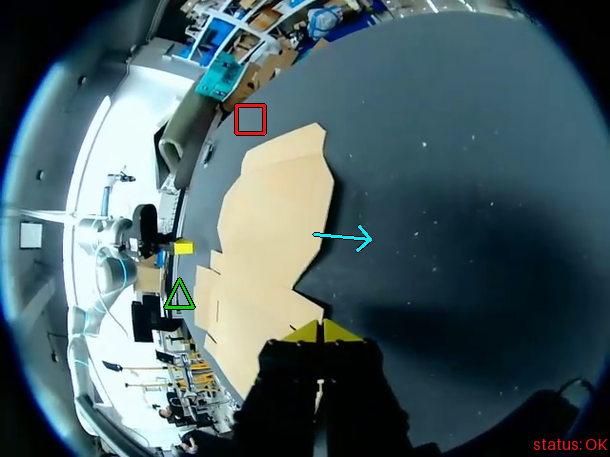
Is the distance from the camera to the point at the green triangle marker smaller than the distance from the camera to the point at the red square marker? no
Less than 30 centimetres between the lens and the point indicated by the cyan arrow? yes
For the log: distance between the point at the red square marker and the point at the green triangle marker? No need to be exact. 64 centimetres
